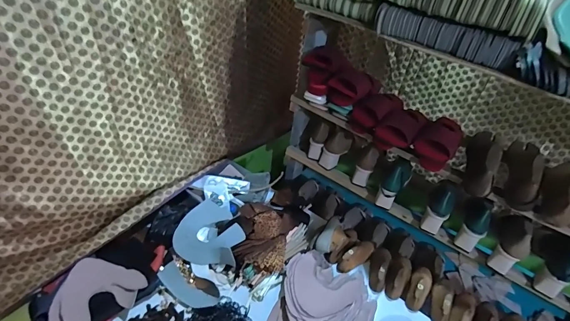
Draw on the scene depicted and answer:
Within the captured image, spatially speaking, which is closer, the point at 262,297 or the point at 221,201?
the point at 262,297

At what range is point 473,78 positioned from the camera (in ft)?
3.148

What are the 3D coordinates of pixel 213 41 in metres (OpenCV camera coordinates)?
(-0.190, -0.316, 0.849)

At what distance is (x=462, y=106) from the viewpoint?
1010 mm

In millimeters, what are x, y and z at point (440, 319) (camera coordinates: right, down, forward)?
(373, 382, 765)

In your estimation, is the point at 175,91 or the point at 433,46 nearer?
the point at 433,46

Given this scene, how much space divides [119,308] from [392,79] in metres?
1.038

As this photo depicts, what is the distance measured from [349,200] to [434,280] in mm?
444

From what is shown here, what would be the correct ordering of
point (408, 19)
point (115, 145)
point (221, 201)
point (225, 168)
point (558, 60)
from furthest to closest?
point (225, 168)
point (221, 201)
point (115, 145)
point (408, 19)
point (558, 60)

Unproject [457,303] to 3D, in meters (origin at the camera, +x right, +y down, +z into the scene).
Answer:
(0.434, 0.360, 0.804)

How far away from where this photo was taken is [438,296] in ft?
2.626

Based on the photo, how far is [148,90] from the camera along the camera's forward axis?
77.0 centimetres

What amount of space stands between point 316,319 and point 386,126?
18.71 inches

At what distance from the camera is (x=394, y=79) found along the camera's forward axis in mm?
1101

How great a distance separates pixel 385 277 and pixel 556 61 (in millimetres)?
593

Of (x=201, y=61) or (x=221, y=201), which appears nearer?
(x=201, y=61)

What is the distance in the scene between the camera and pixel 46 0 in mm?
539

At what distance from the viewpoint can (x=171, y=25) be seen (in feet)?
2.429

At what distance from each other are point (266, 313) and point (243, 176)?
441mm

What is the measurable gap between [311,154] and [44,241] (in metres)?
0.748

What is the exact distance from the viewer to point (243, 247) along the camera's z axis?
0.813 metres

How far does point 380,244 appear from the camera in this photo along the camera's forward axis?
3.377ft

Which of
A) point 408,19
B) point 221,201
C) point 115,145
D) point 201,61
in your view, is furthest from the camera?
point 221,201
